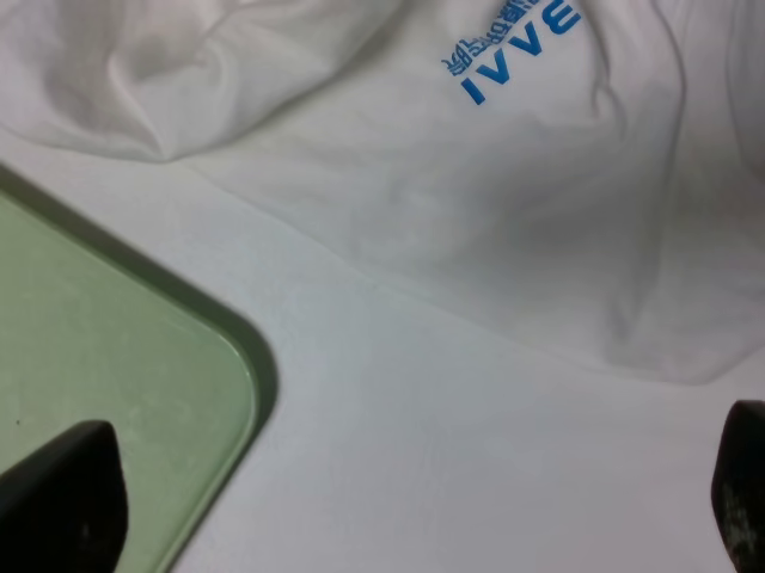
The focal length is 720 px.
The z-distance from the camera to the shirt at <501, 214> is 29.0 cm.
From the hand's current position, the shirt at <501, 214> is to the right.
